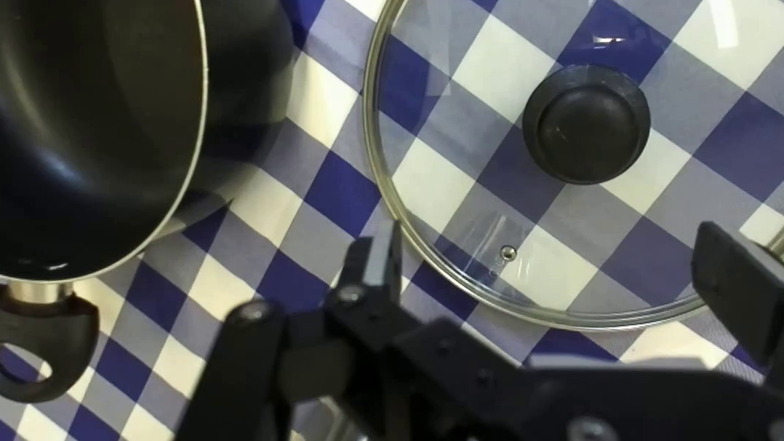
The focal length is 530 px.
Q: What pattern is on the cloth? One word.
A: Checkered
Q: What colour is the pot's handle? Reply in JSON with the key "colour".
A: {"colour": "black"}
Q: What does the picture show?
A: A robot gripper is over a glass lid and a dark pot on a blue, white and grey cloth.
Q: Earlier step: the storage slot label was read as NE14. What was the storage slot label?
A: It was NE14.
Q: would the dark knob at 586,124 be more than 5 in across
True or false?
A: False
